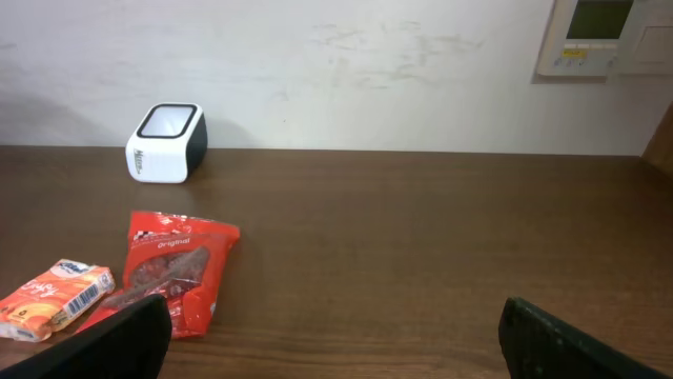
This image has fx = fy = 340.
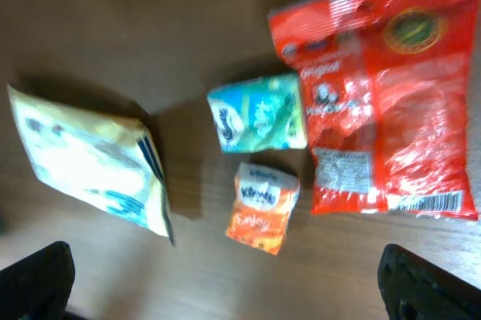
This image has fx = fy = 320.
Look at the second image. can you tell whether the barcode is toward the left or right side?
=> right
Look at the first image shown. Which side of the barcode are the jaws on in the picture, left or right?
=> right
